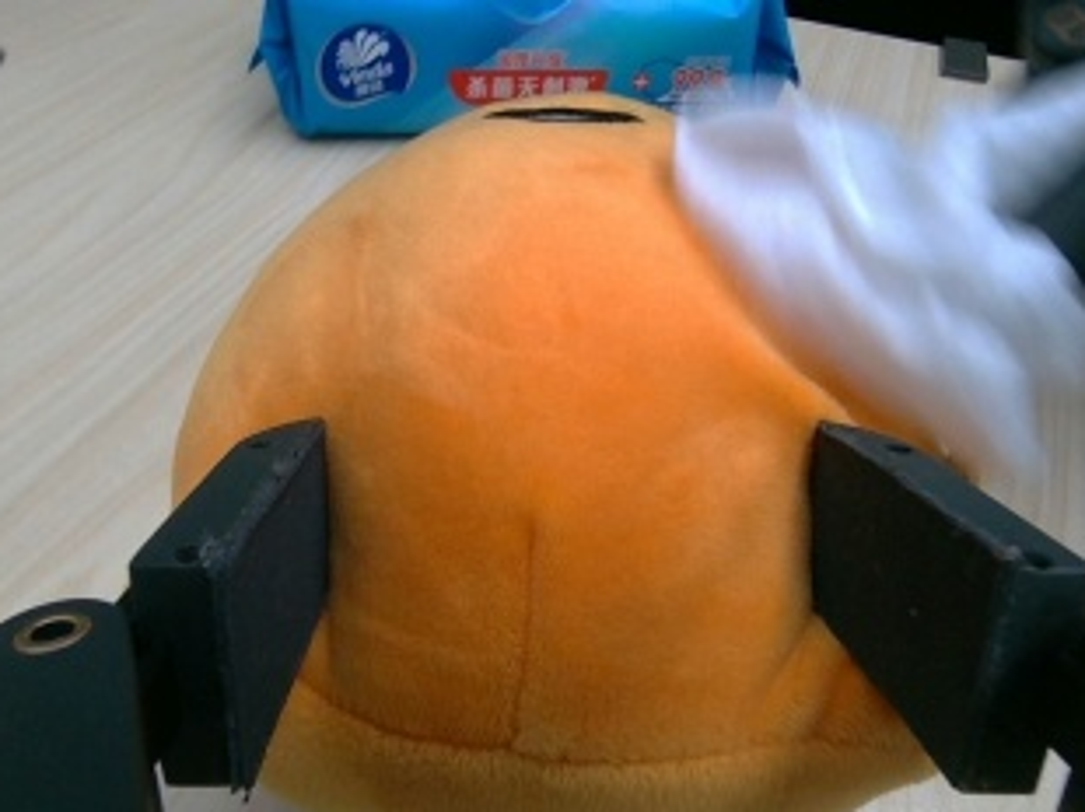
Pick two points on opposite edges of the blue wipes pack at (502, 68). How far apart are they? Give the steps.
True size ≈ 20.5 cm
Endpoints: (271, 68), (792, 68)
Size in the image = 792 − 271 = 521 px
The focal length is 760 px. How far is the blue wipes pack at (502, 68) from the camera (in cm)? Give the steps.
Depth = focal length × true size ÷ size in the image = 760 × 20.5 ÷ 521 = 29.9 cm
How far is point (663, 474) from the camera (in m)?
0.086
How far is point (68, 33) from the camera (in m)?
0.373
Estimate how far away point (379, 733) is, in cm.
8.9
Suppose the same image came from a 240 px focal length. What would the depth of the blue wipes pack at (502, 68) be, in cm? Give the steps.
Depth = focal length × true size ÷ size in the image = 240 × 20.5 ÷ 521 = 9.4 cm
